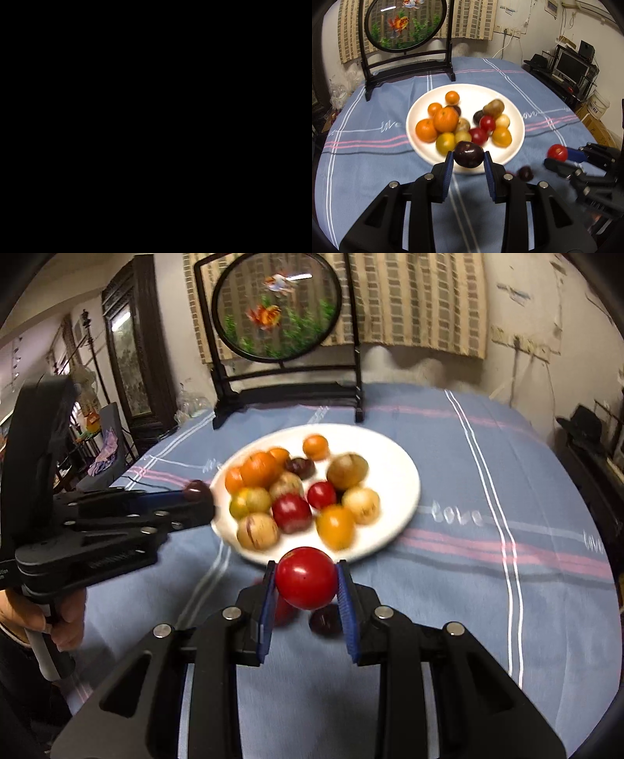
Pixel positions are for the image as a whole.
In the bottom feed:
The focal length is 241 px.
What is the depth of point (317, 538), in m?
0.246
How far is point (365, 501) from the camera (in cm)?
22.8
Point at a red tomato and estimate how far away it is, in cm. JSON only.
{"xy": [306, 579], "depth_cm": 10.1}
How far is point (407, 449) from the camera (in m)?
0.345
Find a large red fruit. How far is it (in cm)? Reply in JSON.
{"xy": [283, 609], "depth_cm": 17.4}
